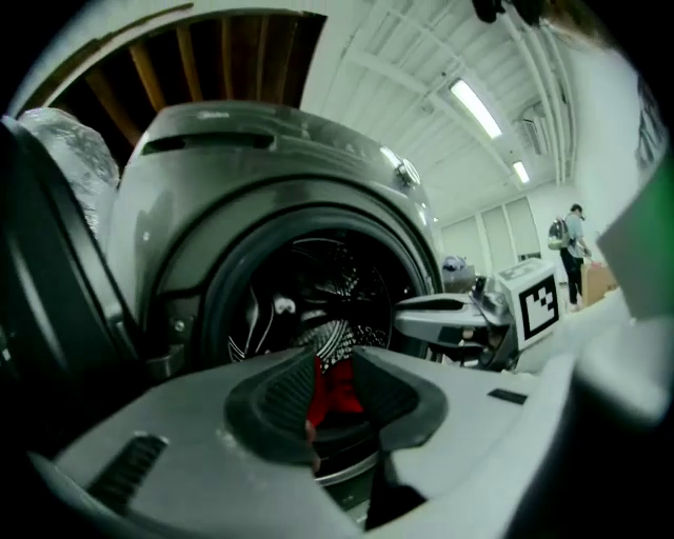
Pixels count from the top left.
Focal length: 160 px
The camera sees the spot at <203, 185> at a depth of 124mm.
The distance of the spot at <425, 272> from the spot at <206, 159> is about 400mm.
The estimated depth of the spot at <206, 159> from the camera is 128mm.
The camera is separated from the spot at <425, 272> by 306mm.
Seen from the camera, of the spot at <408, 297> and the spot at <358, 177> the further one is the spot at <408, 297>.
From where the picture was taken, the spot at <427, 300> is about 191mm away.
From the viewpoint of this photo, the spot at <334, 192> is 211mm away.
